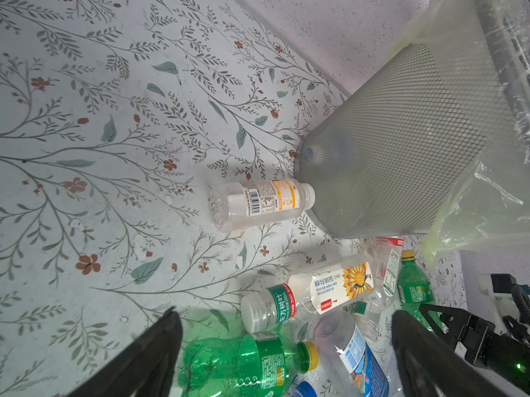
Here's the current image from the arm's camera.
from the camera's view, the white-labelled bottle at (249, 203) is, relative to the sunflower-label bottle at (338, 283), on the left.
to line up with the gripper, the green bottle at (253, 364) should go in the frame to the right.
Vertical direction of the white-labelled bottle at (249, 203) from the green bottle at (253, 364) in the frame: up
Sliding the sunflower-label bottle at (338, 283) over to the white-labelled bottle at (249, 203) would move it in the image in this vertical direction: up.
